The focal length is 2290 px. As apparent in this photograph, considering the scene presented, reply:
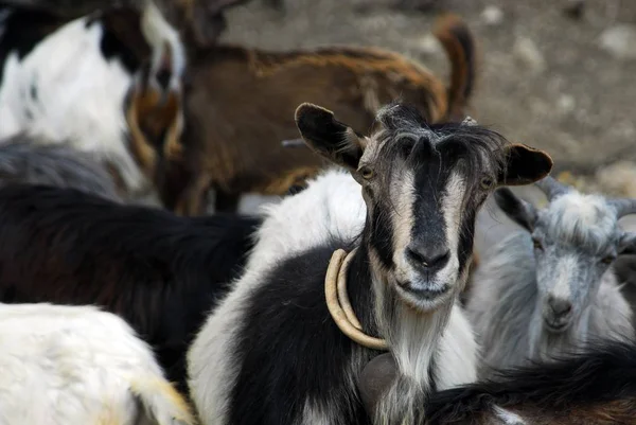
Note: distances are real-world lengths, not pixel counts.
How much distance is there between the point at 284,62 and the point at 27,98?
4.91 feet

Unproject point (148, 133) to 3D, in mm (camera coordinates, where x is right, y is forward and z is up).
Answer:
(-936, 12656, 440)

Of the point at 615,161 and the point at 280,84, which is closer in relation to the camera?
the point at 280,84

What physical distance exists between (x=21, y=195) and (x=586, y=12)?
1071cm

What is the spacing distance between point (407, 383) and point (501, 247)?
328cm

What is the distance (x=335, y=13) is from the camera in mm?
19266

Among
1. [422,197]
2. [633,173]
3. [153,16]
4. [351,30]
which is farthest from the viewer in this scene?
[351,30]

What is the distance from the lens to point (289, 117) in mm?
12570

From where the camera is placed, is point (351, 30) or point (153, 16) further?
point (351, 30)

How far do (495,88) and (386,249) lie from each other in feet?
38.4

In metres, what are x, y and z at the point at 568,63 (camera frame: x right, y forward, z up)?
(2.04, 18.58, 1.21)

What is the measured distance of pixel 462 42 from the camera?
11.9 meters

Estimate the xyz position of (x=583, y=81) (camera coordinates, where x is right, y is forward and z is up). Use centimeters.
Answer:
(212, 1825, 105)

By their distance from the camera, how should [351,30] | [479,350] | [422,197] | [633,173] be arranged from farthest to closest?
1. [351,30]
2. [633,173]
3. [479,350]
4. [422,197]

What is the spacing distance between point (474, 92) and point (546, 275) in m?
3.84

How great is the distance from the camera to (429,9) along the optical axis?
63.2 ft

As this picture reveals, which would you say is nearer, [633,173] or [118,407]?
[118,407]

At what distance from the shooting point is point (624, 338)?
7059mm

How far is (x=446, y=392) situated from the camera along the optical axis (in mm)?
6461

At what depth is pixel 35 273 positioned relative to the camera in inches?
360

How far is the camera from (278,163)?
12633 millimetres

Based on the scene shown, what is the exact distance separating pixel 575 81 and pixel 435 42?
117cm

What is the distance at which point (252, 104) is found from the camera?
12734 millimetres
